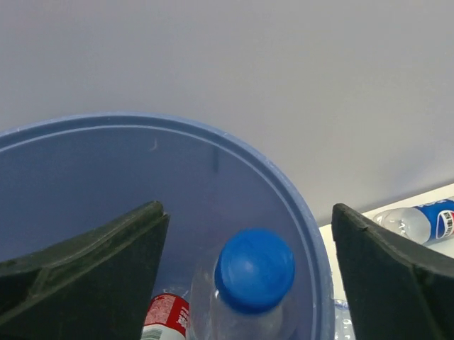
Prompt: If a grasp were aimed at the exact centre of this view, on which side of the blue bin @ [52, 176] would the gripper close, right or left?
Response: right

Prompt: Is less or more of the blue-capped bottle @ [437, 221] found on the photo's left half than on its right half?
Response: less

